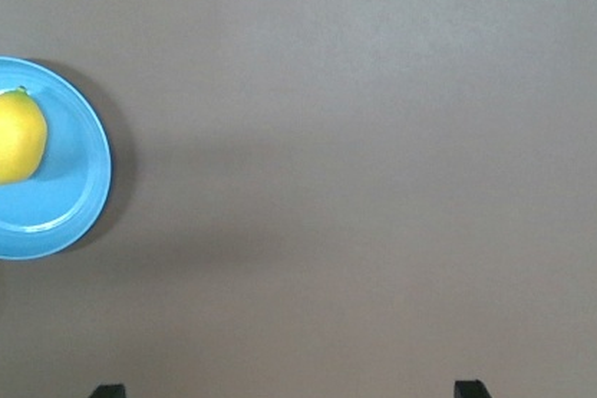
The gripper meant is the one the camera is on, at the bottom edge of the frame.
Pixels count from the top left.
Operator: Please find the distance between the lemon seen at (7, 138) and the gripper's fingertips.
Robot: 17.4 inches.
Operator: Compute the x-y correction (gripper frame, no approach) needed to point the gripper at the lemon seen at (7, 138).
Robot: 10.7 inches to the left, then 2.6 inches up.
